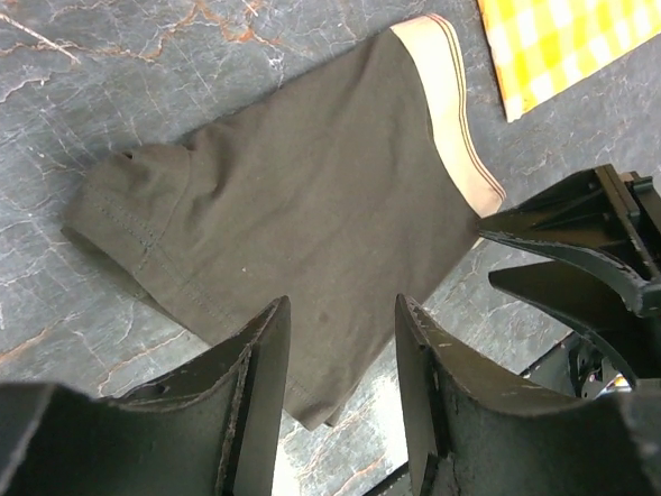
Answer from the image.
[request] dist pixel (580,116) to pixel (409,140)?
(A) 0.347 metres
(B) 0.228 metres
[reply] (B) 0.228 metres
[request] What distance is pixel (149,82) from the camera at?
(A) 0.098 metres
(B) 0.202 metres
[reply] (B) 0.202 metres
[request] Please tell me the depth of pixel (341,428) as seen from the camera.
(A) 0.283 metres
(B) 0.135 metres
[reply] (A) 0.283 metres
[request] From this vantage point, how far off is pixel (226,393)?
(A) 0.141 metres
(B) 0.073 metres
(C) 0.270 metres
[reply] (B) 0.073 metres
[request] Along the viewing direction, how far away is pixel (580,116)?
(A) 0.875 metres
(B) 1.866 metres
(C) 0.410 metres
(D) 3.982 metres
[reply] (C) 0.410 metres
